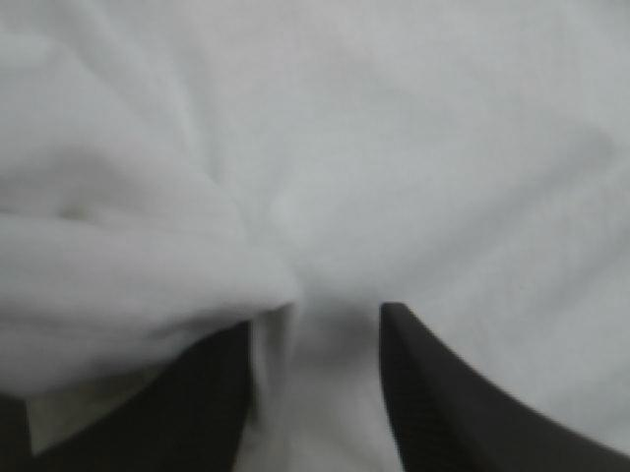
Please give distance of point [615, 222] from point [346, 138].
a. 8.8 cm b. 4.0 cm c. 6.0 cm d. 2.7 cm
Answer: a.
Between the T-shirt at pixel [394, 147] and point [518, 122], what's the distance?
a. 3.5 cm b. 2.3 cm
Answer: a.
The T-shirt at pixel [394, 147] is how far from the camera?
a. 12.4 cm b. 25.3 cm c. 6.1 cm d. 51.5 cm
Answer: a.
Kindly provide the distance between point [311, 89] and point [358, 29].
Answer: 1.8 cm
